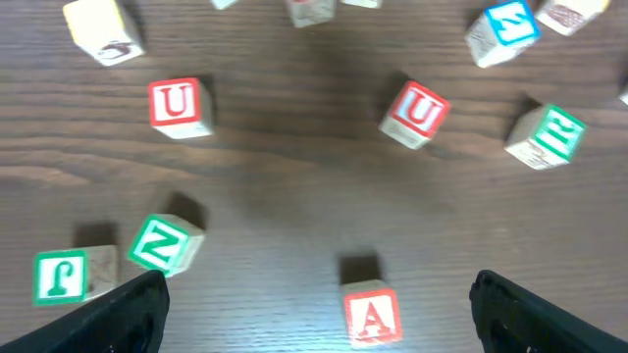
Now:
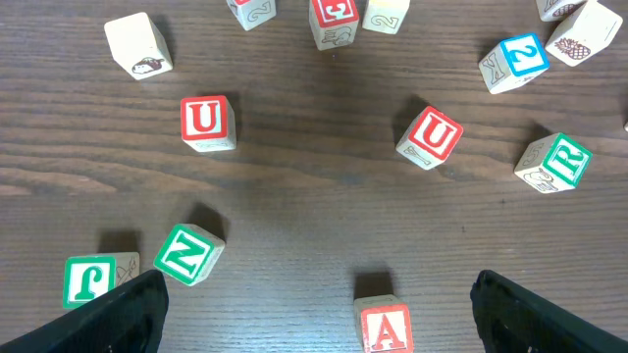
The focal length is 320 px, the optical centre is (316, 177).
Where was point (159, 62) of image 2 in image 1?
[127, 46]
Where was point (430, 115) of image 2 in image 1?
[413, 90]
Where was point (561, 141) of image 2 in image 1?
[553, 113]
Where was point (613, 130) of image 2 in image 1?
[609, 101]
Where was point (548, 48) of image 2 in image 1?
[538, 16]
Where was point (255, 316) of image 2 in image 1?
[238, 306]
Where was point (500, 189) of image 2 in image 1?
[490, 167]
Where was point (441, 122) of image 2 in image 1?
[424, 97]
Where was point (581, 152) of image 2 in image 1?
[574, 124]
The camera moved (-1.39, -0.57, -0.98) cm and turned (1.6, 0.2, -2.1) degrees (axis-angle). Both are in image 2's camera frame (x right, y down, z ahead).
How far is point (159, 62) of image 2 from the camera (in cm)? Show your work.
In image 1: (127, 46)
Lens distortion: small
Corrected for the turn = (127, 46) rotated by (-1.6, -0.2, 2.1) degrees = (132, 49)
Disparity in x = 132 − 159 = -27 px
Pixels from centre = 132 − 316 = -184 px
Depth = (focal length × move right − pixels from centre × move ahead) ÷ disparity = (320 × (-1.39) − (-184) × (-0.98)) ÷ (-27) = (-444.8 − 180.32) ÷ (-27) = -625.12 ÷ (-27) = 23.2 cm
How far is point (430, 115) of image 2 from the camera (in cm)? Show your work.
In image 1: (413, 90)
Lens distortion: small
Corrected for the turn = (413, 90) rotated by (-1.6, -0.2, 2.1) degrees = (414, 103)
Disparity in x = 414 − 430 = -16 px
Pixels from centre = 414 − 316 = 98 px
Depth = (focal length × move right − pixels from centre × move ahead) ÷ disparity = (320 × (-1.39) − 98 × (-0.98)) ÷ (-16) = (-444.8 − (-96.04)) ÷ (-16) = -348.76 ÷ (-16) = 21.8 cm
